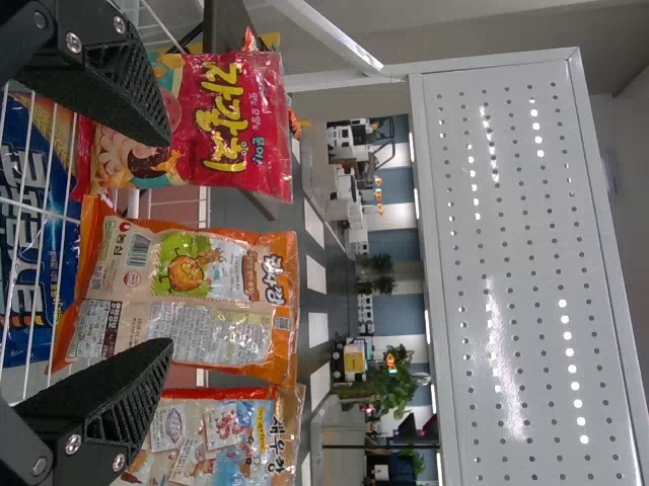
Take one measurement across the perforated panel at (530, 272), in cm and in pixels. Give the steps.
Real size ≈ 18.8 cm
Opposite edges: (428, 282), (619, 265)
Apparent size = sqrt((619 - 428)^2 + (282 - 265)^2) = 192 px
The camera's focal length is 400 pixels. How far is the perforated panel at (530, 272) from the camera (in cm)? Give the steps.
Distance from the camera = focal length * real size / apparent size = 400 * 18.8 / 192 = 39.2 cm
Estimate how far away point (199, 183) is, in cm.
42.7
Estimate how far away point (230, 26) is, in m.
1.39
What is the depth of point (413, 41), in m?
1.93
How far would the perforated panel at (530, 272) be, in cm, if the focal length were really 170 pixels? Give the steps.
Distance from the camera = focal length * real size / apparent size = 170 * 18.8 / 192 = 16.6 cm
